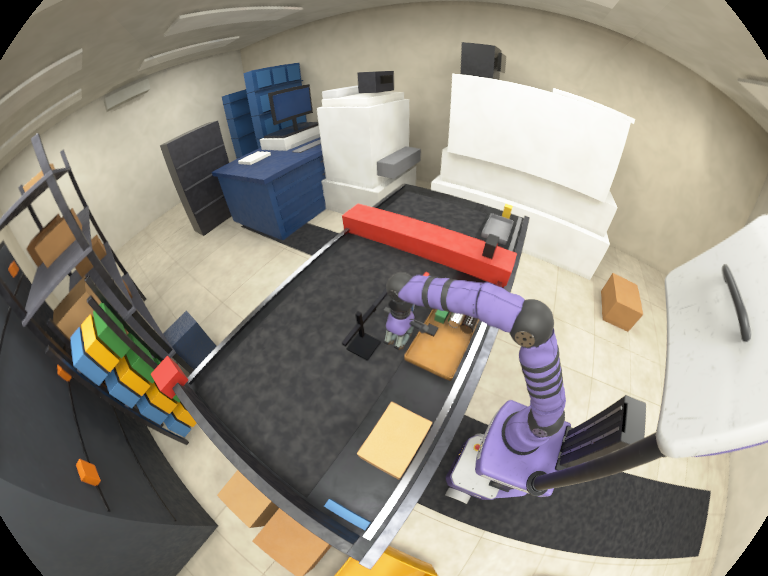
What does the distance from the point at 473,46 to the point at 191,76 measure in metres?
5.46

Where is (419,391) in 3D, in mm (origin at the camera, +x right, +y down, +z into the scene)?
(140, 409, 1003)

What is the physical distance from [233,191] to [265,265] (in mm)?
1269

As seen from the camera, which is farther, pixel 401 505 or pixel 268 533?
pixel 268 533

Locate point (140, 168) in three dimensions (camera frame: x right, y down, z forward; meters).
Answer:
(-4.819, -2.365, 3.384)

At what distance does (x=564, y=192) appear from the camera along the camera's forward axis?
2.25 metres

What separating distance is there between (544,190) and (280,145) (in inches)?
133.50

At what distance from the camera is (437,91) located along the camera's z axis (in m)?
3.09

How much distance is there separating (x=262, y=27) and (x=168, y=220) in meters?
3.98

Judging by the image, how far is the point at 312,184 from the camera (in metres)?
3.22

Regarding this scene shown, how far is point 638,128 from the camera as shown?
1.83 metres

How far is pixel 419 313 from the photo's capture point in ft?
4.16

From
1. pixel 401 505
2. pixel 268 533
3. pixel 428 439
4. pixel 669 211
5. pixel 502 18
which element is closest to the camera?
pixel 401 505

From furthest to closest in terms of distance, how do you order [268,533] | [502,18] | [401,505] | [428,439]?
[502,18]
[268,533]
[428,439]
[401,505]

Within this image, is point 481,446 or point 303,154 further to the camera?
point 303,154

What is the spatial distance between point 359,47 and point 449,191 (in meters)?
2.92

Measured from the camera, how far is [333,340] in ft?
3.85

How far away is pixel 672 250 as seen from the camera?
92.09 inches

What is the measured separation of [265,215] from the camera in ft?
9.93

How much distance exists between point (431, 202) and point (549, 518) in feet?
8.19

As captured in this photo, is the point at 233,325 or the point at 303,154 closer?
the point at 233,325

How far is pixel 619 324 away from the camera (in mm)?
2046

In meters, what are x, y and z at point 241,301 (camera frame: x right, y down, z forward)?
(-1.464, 0.139, 2.497)
